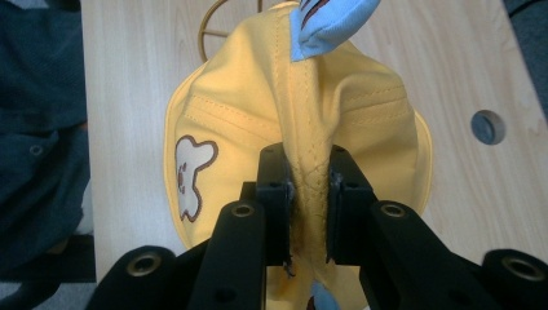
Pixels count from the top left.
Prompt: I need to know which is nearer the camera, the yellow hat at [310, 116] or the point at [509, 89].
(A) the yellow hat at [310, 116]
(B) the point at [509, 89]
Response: A

